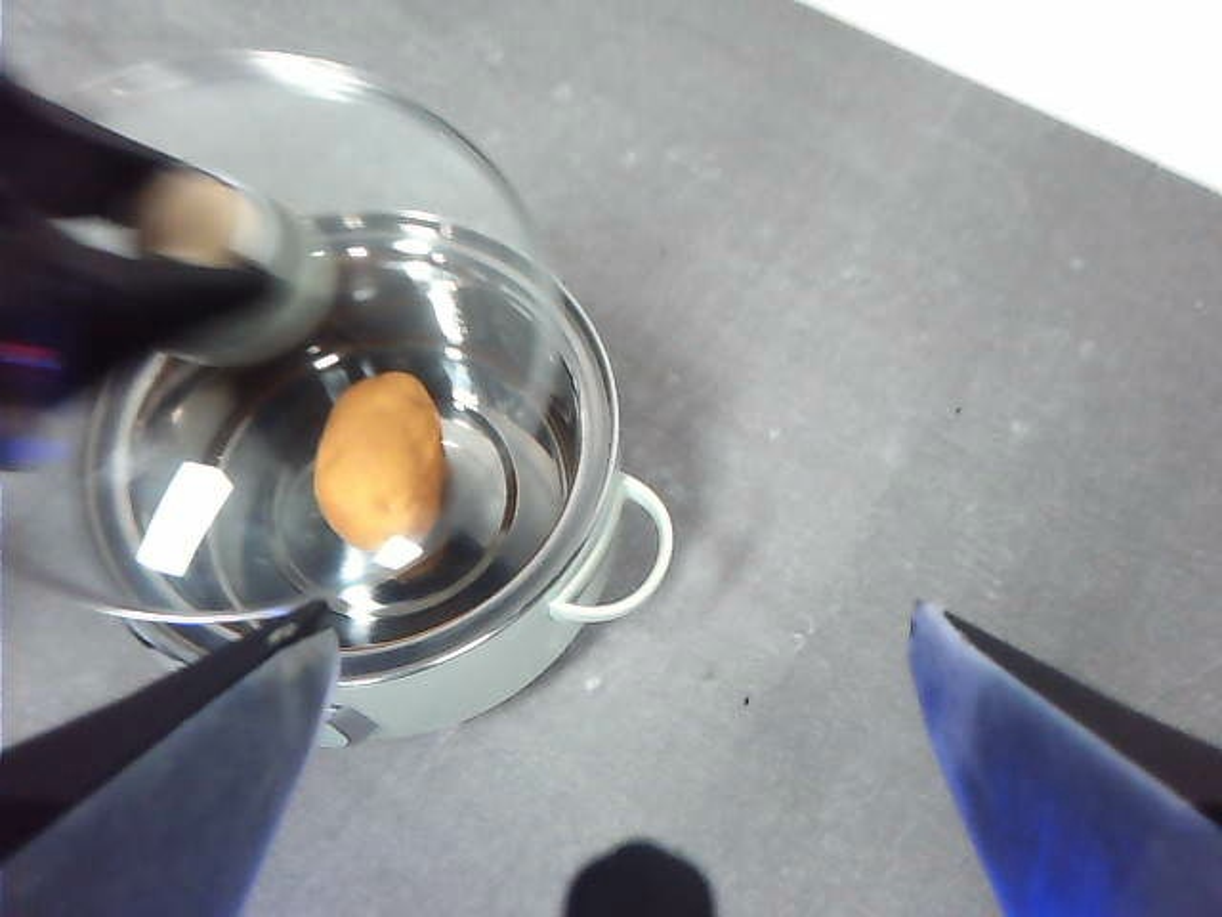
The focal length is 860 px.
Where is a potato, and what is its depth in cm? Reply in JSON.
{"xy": [379, 472], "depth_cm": 41.2}
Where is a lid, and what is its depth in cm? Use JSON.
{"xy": [524, 381], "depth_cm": 45.3}
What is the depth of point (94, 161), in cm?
26.7
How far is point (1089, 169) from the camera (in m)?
0.656
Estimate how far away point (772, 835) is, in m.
0.450
